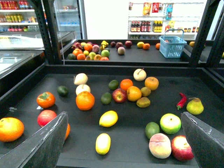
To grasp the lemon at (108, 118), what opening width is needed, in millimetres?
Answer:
64 mm
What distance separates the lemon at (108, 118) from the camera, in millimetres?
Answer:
608 mm
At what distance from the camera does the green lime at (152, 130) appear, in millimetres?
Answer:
558 mm
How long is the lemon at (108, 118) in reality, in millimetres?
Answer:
91 mm
